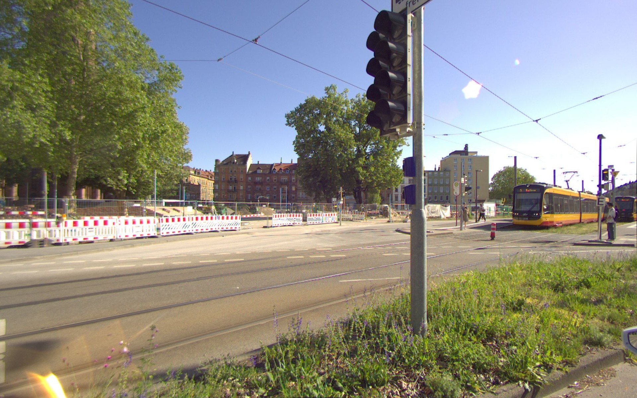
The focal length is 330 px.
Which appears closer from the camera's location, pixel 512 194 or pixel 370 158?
pixel 512 194

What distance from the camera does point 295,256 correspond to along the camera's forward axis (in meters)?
9.38

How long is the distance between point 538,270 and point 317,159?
43807mm

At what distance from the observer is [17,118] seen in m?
23.6

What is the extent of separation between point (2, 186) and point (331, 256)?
286ft

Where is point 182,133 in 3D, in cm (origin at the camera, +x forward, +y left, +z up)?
(3944, 1676, 789)

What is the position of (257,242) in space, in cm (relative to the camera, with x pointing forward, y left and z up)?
(1334, 259, -162)

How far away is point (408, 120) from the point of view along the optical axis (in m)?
3.30

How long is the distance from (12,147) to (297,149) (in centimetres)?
3795

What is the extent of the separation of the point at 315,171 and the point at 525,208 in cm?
3546

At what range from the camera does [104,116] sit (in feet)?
81.7

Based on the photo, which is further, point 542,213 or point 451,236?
point 542,213

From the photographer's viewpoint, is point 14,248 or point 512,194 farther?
point 512,194

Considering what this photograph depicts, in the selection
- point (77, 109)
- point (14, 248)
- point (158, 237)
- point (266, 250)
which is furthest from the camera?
point (77, 109)

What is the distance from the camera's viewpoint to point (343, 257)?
9480 mm

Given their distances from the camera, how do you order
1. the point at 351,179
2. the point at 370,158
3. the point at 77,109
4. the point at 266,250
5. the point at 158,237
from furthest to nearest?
the point at 351,179, the point at 370,158, the point at 77,109, the point at 158,237, the point at 266,250

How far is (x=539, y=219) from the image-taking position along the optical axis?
2432 centimetres

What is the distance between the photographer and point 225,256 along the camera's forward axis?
9598mm

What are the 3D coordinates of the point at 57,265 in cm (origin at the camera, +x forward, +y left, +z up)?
(827, 668, -156)

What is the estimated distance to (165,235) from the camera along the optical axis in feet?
58.7

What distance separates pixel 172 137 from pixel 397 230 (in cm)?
2718

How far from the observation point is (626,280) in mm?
5472

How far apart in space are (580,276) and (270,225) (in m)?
22.8
